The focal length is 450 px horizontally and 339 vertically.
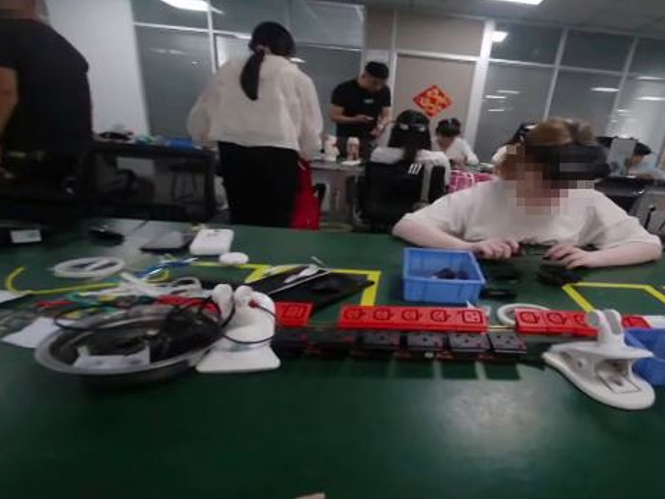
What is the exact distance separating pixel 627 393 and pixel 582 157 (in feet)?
2.19

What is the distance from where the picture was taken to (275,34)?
2037 mm

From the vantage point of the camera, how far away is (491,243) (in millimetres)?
906

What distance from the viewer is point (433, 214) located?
44.60 inches

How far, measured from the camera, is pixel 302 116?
6.834 feet

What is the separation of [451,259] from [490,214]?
1.108ft

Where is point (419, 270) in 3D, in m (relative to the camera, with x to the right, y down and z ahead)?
(0.169, 0.053, 0.847)

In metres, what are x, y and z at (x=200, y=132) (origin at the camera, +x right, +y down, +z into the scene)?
(-0.563, -0.701, 2.272)

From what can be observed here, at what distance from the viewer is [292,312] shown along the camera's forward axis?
0.61 metres

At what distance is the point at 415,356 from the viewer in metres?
0.53

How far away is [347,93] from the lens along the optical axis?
11.965ft

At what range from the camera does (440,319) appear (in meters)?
0.57

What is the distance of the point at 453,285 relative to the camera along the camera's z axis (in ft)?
2.25

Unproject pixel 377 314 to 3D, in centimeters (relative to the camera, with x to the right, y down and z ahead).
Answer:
(6.2, 11.4, 59.0)
